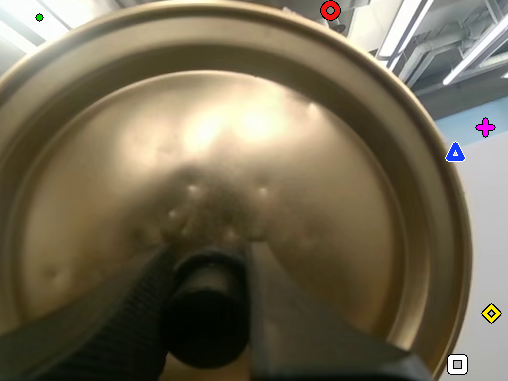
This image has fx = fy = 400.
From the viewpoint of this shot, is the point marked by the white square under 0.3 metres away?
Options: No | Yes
No
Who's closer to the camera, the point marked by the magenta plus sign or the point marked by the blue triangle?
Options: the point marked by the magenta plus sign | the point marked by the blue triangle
the point marked by the blue triangle
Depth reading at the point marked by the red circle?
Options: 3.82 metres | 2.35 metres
2.35 metres
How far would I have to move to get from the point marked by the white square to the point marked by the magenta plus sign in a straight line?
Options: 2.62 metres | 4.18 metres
4.18 metres
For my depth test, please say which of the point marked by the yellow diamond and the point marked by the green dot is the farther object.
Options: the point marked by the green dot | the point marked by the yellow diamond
the point marked by the green dot
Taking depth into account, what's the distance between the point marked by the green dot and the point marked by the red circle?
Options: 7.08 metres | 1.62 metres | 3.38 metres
1.62 metres
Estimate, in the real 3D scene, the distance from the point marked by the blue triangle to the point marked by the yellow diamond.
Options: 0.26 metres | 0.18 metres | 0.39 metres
0.18 metres
